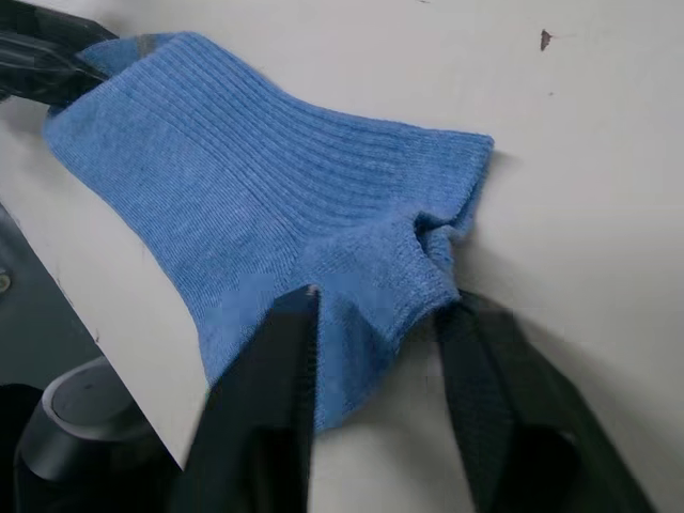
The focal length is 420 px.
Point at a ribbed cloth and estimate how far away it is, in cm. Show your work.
Location: (260, 192)
Edges: (201, 352), (291, 96)
Size in pixels = sqrt((291 - 201)^2 + (352 - 96)^2) = 271 px
Real size: about 9.0 cm
Distance from the camera = focal length * real size / size in pixels = 420 * 9.0 / 271 = 13.9 cm
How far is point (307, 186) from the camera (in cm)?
13.0
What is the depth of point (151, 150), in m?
0.166
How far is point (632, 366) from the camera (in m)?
0.083
